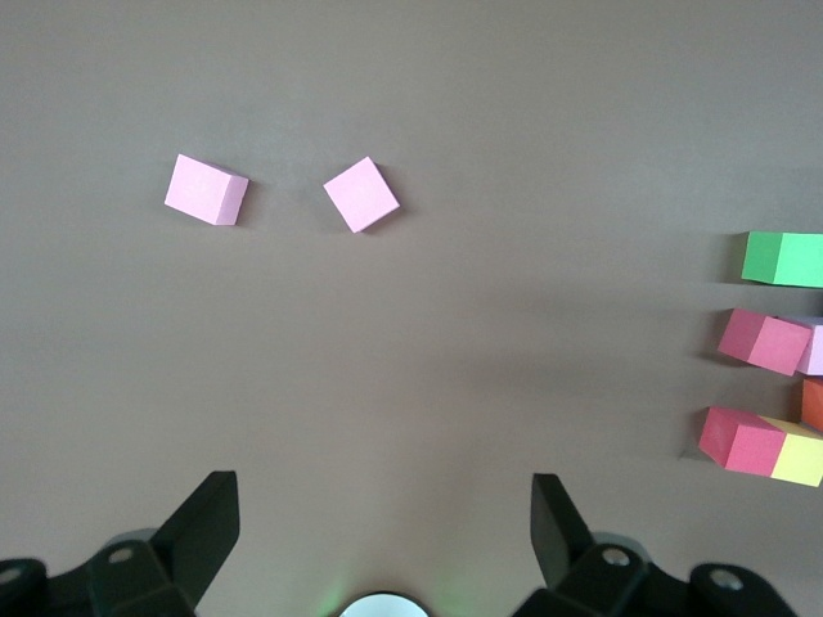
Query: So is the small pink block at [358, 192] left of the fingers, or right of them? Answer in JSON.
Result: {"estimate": "left"}
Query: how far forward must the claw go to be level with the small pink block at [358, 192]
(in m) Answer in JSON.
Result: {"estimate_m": 0.410}
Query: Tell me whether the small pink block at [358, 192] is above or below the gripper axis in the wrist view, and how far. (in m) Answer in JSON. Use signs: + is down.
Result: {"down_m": -0.163}
